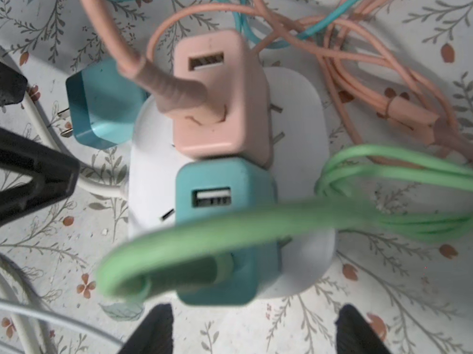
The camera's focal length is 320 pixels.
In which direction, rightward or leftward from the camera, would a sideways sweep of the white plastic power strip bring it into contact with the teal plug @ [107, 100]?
leftward
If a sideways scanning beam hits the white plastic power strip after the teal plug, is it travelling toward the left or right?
right
